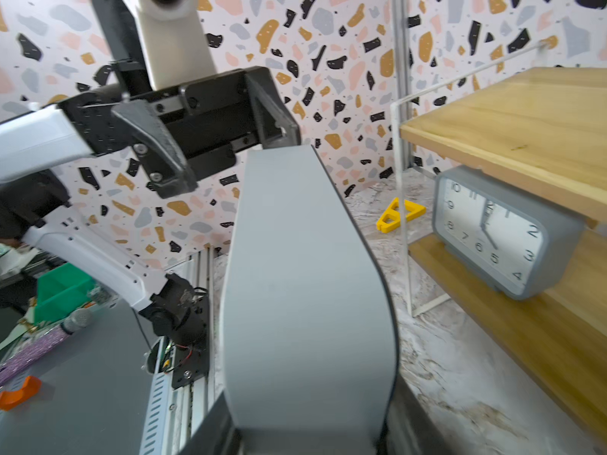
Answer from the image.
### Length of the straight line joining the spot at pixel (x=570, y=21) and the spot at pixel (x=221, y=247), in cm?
I get 92.3 cm.

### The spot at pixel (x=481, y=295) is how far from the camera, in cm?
Around 28.7 cm.

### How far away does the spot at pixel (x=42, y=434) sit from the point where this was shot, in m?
It's roughly 0.520 m from the lens.

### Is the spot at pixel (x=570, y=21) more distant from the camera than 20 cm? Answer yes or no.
yes

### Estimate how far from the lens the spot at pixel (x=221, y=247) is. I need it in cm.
That's 86.5 cm.

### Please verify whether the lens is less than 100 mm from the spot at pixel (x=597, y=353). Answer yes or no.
no

